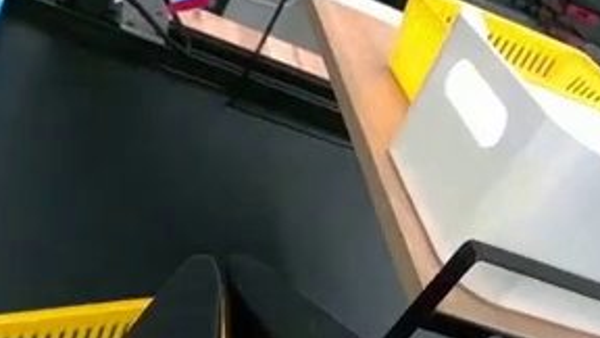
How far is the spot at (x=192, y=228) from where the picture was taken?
around 48.9 centimeters
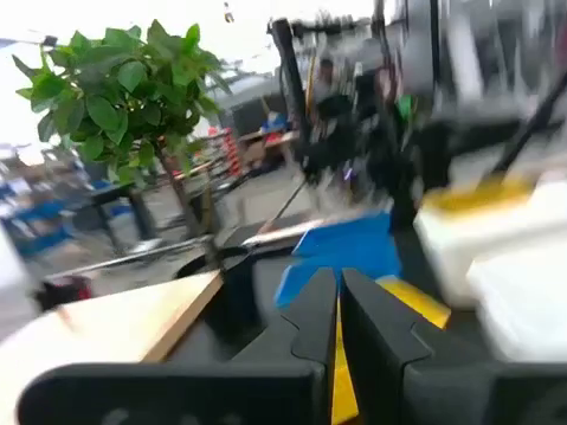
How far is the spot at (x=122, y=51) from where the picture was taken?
around 39.8 centimeters
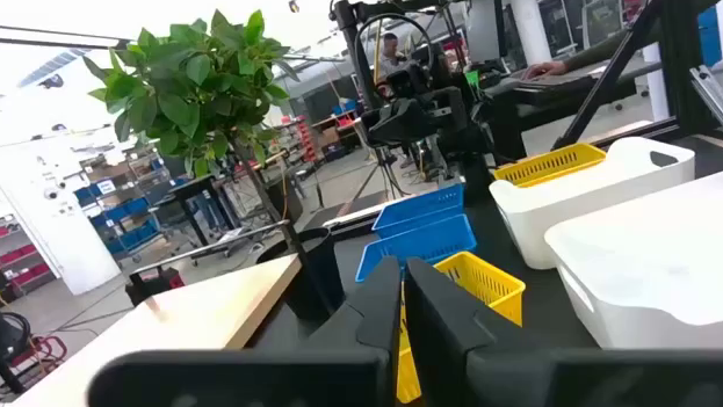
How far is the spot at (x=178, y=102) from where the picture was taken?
around 40.5 centimeters
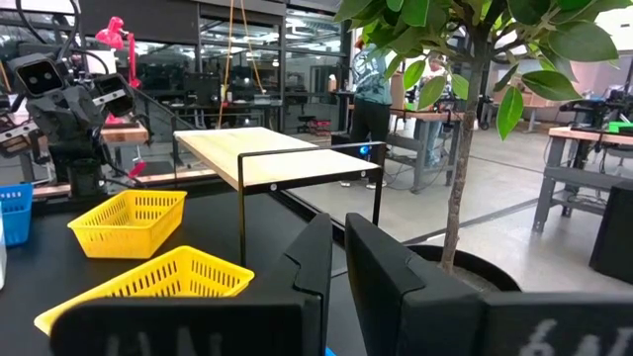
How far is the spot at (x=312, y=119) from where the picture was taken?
around 454.9 centimeters
